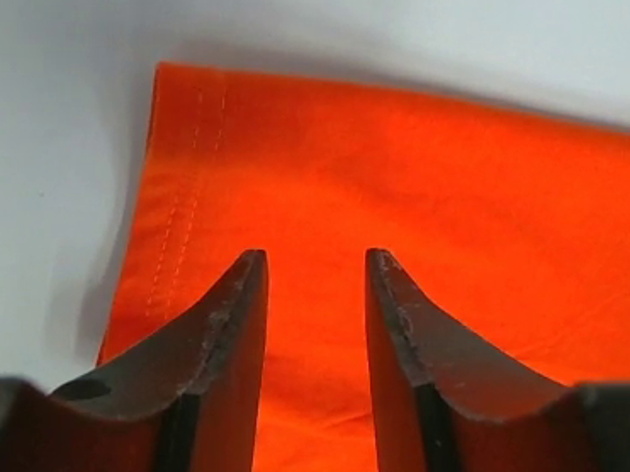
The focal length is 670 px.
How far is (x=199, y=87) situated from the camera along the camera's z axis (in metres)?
0.176

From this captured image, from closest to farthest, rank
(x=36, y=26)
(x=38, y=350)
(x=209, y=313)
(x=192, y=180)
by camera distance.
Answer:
(x=209, y=313) → (x=36, y=26) → (x=192, y=180) → (x=38, y=350)

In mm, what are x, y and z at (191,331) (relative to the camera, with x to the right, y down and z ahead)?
(-18, 14, 98)

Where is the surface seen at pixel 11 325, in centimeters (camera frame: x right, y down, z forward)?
(-9.6, 2.8, 21.2)

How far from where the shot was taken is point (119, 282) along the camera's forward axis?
206 millimetres

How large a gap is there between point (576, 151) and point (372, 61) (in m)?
0.071

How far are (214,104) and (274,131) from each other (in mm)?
19

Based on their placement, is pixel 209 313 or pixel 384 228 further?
pixel 384 228

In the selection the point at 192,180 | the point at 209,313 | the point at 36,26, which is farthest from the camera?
the point at 192,180

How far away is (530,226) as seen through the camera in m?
0.215

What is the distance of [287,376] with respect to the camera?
9.00 inches

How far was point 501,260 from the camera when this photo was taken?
0.220 metres

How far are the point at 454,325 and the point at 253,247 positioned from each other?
0.112m

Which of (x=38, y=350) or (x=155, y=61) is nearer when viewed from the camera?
(x=155, y=61)

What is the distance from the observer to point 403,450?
82 millimetres

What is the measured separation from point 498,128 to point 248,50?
0.254ft

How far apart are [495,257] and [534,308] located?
0.027 metres

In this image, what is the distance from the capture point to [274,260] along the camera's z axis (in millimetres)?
210

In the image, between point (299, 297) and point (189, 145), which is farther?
point (299, 297)

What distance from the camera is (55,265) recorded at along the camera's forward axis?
0.204 m

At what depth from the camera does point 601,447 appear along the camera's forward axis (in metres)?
0.034

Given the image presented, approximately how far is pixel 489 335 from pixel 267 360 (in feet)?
0.254

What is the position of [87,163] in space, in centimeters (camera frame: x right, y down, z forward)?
(-6.5, -2.1, 19.0)
